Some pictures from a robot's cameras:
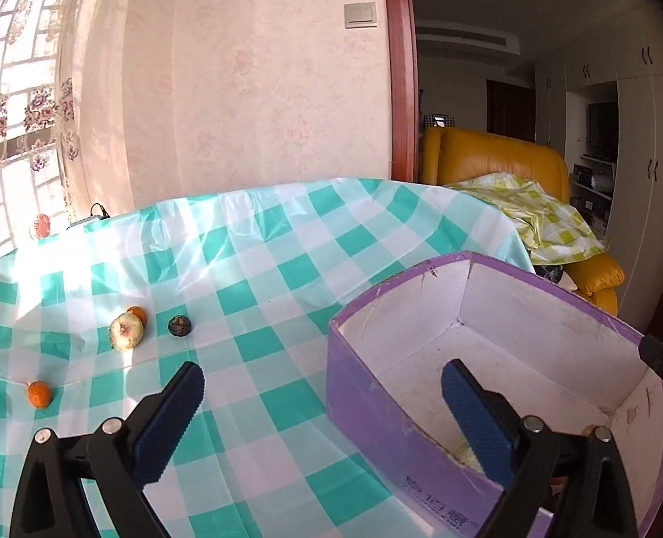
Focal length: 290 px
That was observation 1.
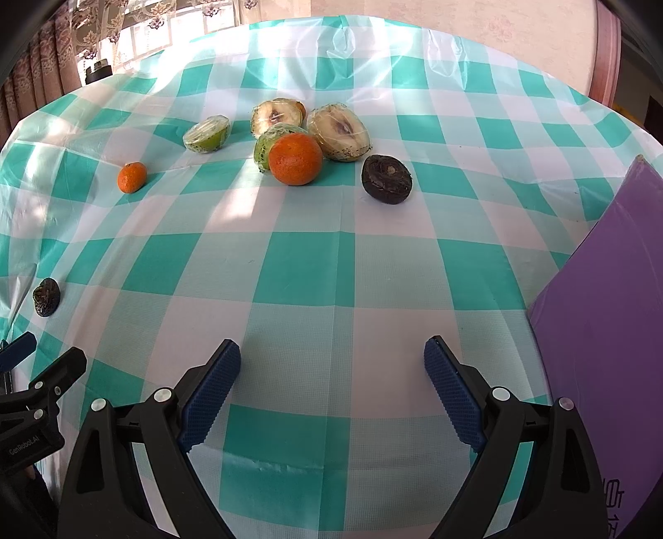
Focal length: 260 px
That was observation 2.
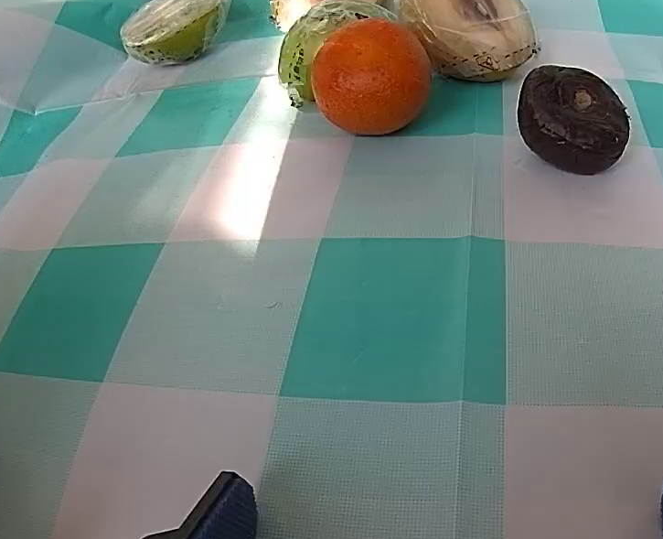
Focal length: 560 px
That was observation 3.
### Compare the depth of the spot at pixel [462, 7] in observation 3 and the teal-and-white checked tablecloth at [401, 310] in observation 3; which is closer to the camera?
teal-and-white checked tablecloth at [401, 310] in observation 3

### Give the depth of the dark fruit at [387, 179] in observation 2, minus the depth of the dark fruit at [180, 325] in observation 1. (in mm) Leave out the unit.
-196

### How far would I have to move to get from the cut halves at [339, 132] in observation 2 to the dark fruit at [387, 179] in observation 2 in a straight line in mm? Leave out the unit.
75

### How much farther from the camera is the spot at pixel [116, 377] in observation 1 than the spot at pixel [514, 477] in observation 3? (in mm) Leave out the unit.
179

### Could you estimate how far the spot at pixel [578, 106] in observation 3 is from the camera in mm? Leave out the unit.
172

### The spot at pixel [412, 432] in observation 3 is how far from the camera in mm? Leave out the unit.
126

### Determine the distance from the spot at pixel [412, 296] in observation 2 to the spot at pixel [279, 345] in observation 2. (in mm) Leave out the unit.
77

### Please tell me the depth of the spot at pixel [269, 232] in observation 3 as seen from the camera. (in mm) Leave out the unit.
185

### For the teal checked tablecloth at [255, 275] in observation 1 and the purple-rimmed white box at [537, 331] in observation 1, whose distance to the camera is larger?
teal checked tablecloth

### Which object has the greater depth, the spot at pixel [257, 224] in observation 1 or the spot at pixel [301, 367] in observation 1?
spot at pixel [257, 224] in observation 1

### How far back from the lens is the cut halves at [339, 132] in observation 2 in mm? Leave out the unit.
206

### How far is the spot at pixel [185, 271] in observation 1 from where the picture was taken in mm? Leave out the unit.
461

